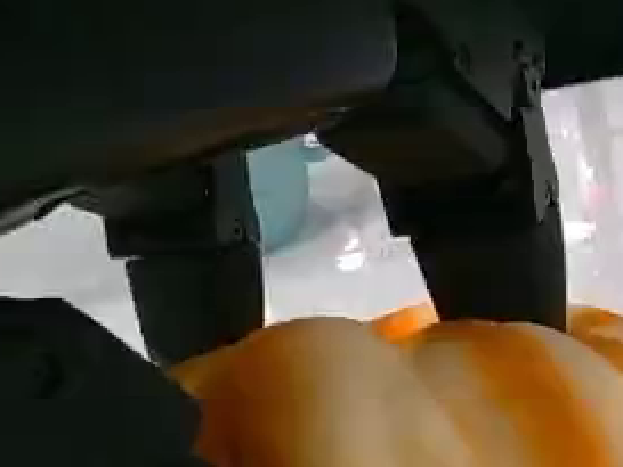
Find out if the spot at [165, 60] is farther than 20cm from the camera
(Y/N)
N.
